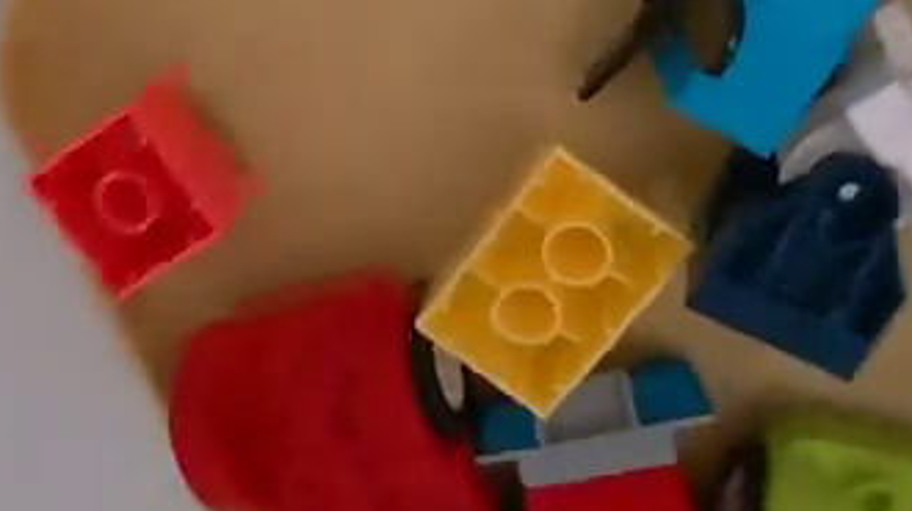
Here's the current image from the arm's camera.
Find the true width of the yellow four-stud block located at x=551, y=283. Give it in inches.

1.3 in

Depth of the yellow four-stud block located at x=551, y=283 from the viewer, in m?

0.212 m or so.

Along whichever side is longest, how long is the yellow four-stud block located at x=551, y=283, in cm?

4.7 cm.

